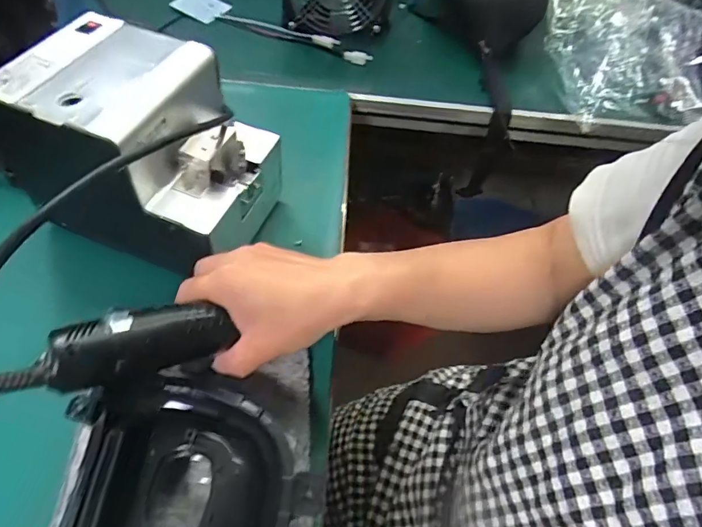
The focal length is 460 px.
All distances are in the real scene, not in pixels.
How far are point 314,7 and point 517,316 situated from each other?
0.503m

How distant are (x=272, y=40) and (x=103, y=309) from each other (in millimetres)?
443

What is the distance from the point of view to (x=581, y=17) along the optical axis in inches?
24.03

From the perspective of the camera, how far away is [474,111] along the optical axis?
0.578m

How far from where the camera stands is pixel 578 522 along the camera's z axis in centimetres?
24.9

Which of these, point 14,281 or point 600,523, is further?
point 14,281

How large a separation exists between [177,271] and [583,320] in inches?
11.75

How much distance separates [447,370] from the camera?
57.1 cm

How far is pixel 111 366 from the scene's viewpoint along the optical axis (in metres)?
0.250

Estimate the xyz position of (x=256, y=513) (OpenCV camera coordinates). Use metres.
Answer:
(-0.054, 0.142, 0.263)

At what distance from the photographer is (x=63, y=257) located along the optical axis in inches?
15.80

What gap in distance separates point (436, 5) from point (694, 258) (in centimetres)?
58.1

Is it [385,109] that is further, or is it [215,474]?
[385,109]

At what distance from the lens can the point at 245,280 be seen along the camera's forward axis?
282 millimetres

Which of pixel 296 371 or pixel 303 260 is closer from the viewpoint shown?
pixel 303 260

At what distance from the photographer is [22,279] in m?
0.398

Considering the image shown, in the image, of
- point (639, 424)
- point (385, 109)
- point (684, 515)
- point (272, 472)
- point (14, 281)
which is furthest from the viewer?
point (385, 109)

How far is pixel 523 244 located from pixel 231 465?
25.8cm

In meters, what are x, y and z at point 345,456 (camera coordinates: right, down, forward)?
(-0.008, 0.223, 0.539)

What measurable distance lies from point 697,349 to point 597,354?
48 mm

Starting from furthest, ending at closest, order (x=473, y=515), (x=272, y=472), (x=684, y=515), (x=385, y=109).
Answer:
(x=385, y=109) → (x=473, y=515) → (x=272, y=472) → (x=684, y=515)

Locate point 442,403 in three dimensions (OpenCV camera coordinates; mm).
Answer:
(98, 151, 510)

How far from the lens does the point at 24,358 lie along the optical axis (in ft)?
1.328
